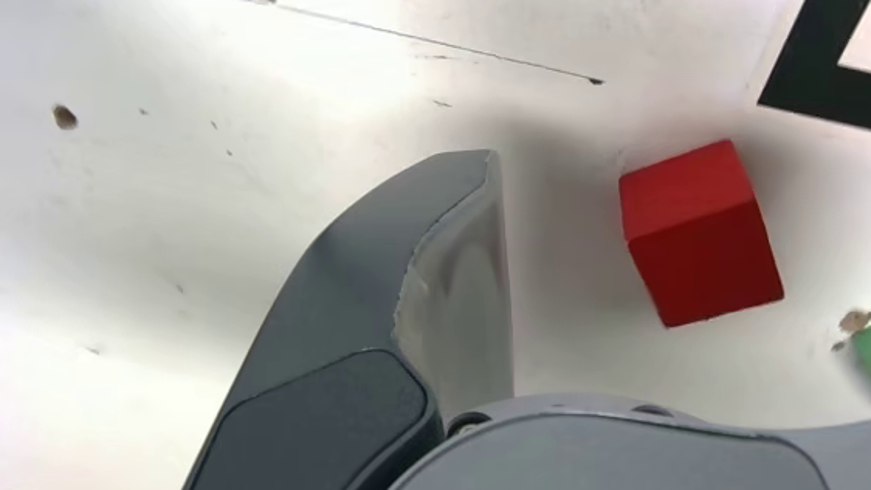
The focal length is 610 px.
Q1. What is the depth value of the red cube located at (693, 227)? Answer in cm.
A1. Depth: 17.9 centimetres.

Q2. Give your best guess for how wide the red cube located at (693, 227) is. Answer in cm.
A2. Around 3.8 centimetres, I'd say.

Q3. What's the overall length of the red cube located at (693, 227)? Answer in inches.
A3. Around 2.1 inches, longest side.

